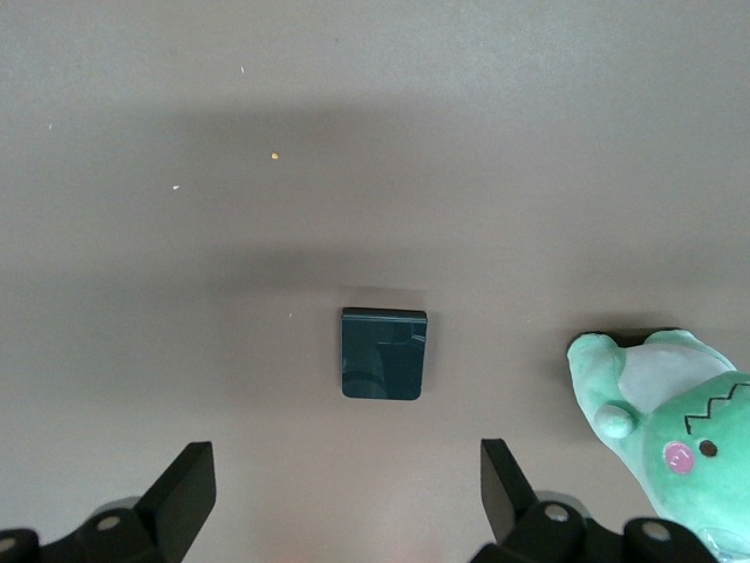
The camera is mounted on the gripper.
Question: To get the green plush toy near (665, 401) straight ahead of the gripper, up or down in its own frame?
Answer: Down.

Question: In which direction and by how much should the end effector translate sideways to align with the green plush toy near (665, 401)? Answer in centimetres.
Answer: 19.4 centimetres to the right.

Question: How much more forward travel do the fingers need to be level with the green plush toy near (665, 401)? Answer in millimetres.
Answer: 117 millimetres.

